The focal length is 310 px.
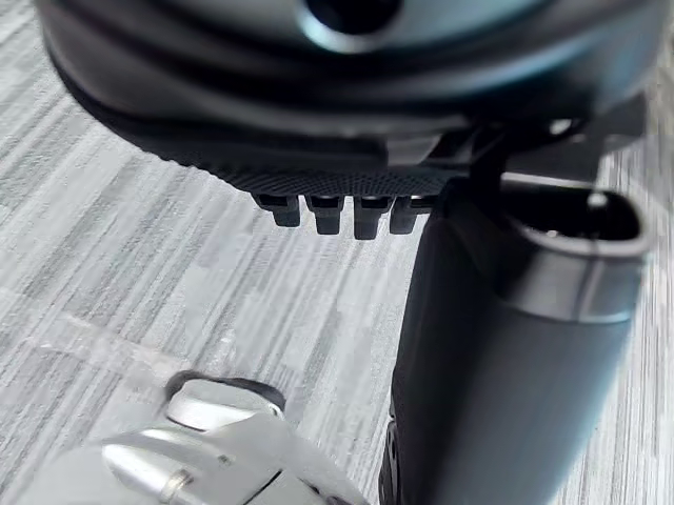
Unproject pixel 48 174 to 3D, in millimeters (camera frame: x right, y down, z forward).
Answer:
(-485, -151, 496)

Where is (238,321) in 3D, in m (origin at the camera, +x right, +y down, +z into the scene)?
(-0.200, 0.095, 0.559)

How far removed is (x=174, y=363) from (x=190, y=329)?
57 mm

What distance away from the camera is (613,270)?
3.8cm

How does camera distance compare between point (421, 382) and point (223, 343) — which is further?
point (223, 343)

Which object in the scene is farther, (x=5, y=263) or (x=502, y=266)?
(x=5, y=263)

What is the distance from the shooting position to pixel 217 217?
0.575m

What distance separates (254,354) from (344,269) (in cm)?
25.2

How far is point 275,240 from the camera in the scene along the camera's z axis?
0.616 meters

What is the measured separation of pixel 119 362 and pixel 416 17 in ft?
1.984

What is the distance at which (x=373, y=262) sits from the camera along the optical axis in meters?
0.732

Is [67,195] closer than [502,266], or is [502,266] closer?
[502,266]

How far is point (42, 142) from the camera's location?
500mm

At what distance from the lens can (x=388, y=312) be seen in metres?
0.726

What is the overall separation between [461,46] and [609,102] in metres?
0.024

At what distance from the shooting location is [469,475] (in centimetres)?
5.3

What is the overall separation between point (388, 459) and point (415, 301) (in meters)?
0.037

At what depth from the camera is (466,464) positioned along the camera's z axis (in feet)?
0.171

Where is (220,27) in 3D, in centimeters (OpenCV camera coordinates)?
(-1.6, -3.0, 3.8)

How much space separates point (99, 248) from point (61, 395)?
8.81 inches

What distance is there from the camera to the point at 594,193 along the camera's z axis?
4.4 cm
